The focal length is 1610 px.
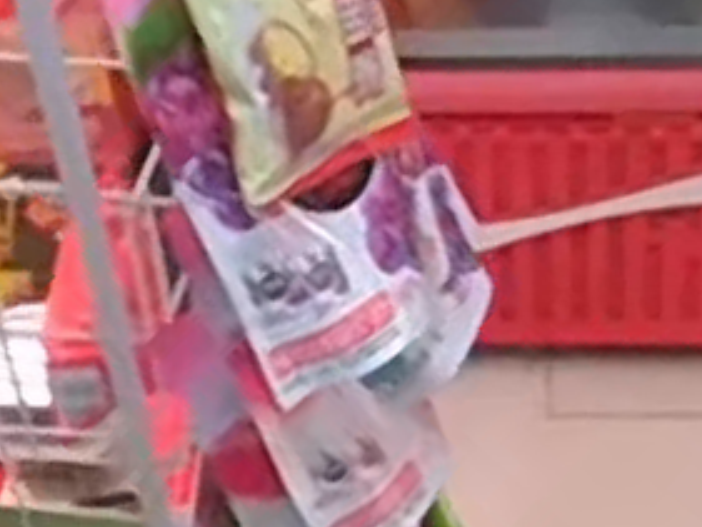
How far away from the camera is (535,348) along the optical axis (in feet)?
6.679

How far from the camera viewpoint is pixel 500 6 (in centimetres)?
192.8

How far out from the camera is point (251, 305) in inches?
23.83

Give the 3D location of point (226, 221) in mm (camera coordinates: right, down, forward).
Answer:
(-45, -16, 593)

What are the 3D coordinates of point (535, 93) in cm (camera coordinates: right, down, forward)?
(21.4, -19.8, 186.0)

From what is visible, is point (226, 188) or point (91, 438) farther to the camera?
point (91, 438)

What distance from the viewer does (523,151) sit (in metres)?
1.892

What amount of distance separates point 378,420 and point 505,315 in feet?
4.405

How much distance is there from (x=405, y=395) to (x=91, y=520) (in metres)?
0.175

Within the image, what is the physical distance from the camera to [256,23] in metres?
0.554

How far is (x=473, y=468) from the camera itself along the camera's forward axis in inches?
81.29

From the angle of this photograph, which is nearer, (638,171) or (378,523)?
(378,523)

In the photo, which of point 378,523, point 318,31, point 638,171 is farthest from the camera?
point 638,171

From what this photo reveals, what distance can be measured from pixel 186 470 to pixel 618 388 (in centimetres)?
138.4

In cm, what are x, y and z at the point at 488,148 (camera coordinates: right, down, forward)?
(16.1, -13.5, 188.5)

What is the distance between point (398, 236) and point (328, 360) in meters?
0.060

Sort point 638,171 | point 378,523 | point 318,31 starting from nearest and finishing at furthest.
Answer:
point 318,31 → point 378,523 → point 638,171

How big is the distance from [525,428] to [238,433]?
1.405m

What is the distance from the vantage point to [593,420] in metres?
2.050

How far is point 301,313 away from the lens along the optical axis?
60.9 cm

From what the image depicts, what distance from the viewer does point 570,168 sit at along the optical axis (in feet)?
6.264

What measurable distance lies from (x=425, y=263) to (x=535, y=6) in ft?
4.259

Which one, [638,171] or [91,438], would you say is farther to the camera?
[638,171]
